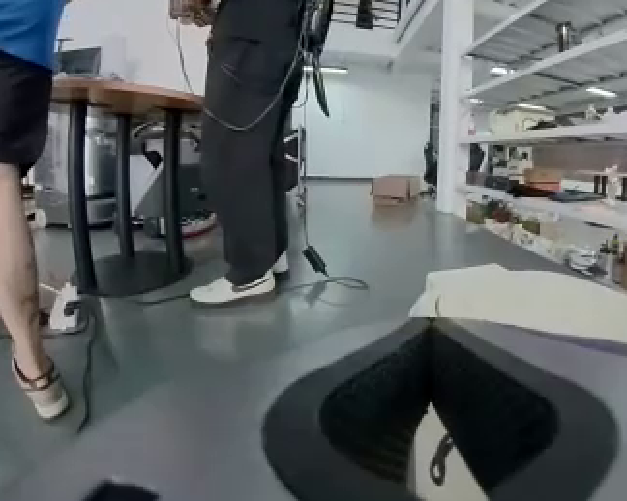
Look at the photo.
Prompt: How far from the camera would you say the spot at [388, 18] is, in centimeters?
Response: 408

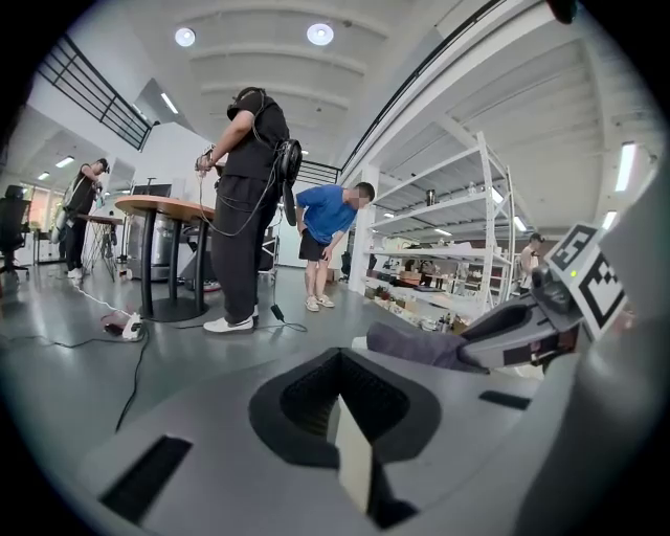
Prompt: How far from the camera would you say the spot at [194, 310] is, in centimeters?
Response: 99

